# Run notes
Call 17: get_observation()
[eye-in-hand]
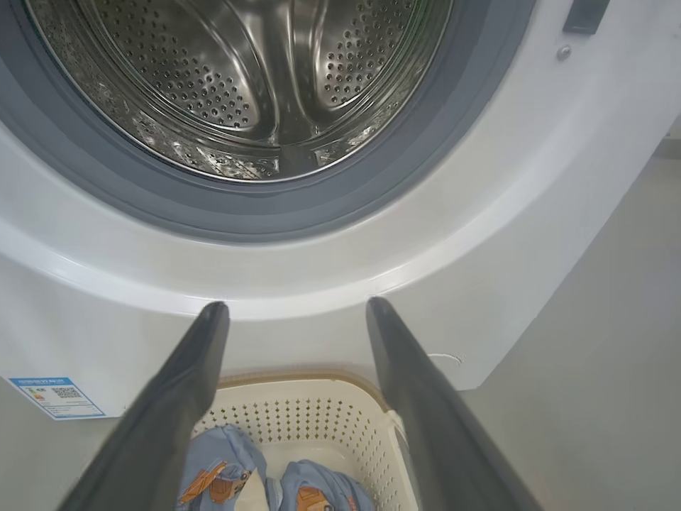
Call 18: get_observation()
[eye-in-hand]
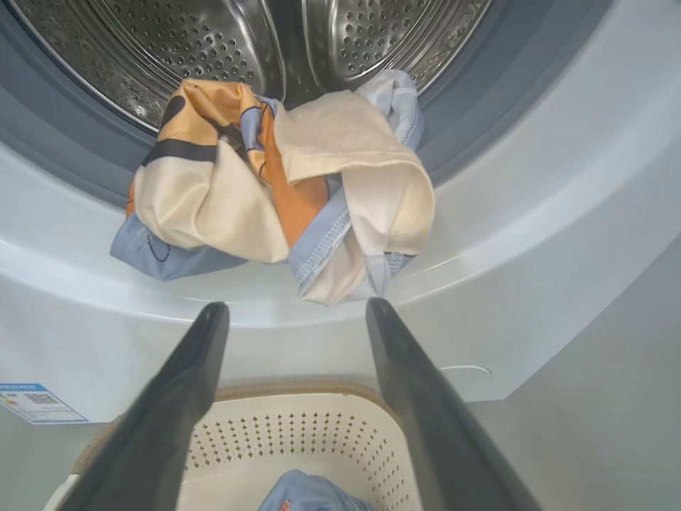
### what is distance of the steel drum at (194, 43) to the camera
About 423 millimeters.

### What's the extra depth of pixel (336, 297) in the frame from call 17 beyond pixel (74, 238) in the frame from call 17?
About 84 millimeters.

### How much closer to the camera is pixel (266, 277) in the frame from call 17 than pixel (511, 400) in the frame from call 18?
156 millimeters.

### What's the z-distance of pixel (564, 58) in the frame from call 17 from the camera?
About 224 millimeters.

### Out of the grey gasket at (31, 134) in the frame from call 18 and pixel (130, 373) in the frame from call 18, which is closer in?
The grey gasket at (31, 134) in the frame from call 18.

